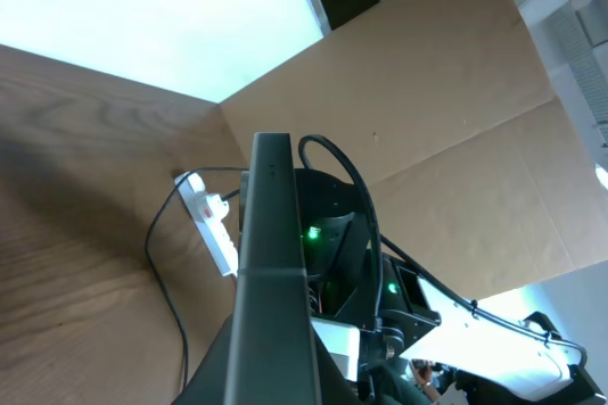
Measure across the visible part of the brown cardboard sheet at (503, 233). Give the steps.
Actual span: about 39.1 cm
Opposite edges: (461, 144), (527, 284)
Apparent span = sqrt((527 - 461)^2 + (284 - 144)^2) = 155 px
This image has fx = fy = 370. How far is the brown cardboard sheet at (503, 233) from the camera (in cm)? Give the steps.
Distance from the camera = focal length * actual span / apparent span = 370 * 39.1 / 155 = 93.3 cm
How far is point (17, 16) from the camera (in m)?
0.43
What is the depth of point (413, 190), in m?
0.96
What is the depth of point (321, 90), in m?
0.98
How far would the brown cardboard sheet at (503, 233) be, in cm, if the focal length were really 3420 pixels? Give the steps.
Distance from the camera = focal length * actual span / apparent span = 3420 * 39.1 / 155 = 862.7 cm
